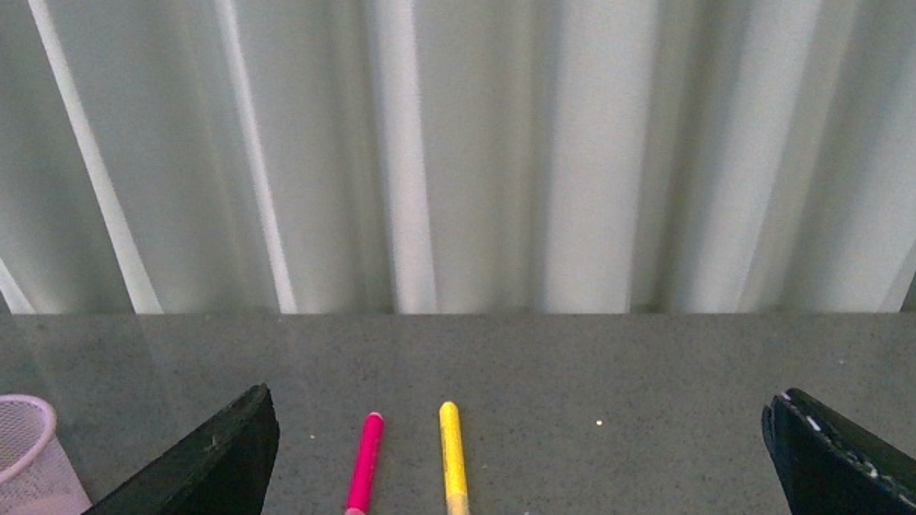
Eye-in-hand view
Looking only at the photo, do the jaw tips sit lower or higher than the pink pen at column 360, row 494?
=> higher
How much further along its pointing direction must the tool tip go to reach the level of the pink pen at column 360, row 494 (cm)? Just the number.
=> 21.4
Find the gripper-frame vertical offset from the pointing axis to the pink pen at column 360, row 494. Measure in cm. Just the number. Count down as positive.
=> 28.2
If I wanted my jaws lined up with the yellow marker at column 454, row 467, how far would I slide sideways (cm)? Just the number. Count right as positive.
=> -1.6
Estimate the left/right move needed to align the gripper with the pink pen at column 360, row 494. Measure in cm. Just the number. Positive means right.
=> -8.2
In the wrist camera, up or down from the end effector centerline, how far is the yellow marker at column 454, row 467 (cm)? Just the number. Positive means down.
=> 28.1
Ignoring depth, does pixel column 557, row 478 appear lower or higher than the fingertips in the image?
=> lower
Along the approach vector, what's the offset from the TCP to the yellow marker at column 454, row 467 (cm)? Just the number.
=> 23.9
